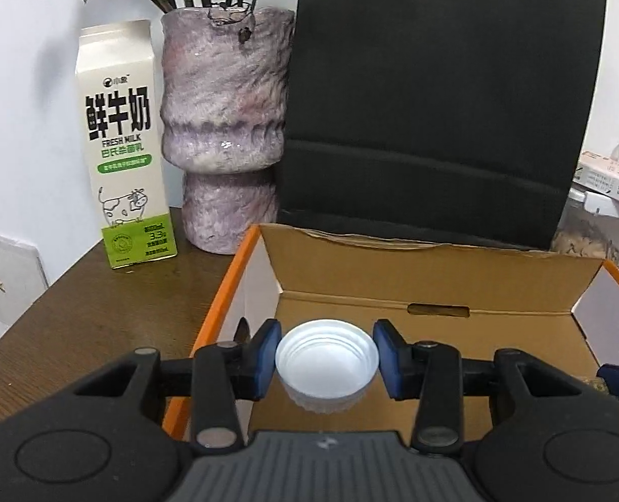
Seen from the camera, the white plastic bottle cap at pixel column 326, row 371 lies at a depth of 12.5 centimetres.
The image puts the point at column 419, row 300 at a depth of 32.2 centimetres.
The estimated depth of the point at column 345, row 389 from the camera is 12.0 centimetres.
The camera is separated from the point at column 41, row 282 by 67.8 centimetres.
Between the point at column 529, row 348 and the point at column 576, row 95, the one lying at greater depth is the point at column 529, row 348.
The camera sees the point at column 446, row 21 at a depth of 23.6 centimetres.
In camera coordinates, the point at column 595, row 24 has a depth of 19.1 centimetres.
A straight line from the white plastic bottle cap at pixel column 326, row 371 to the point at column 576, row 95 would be 28.4 centimetres long.
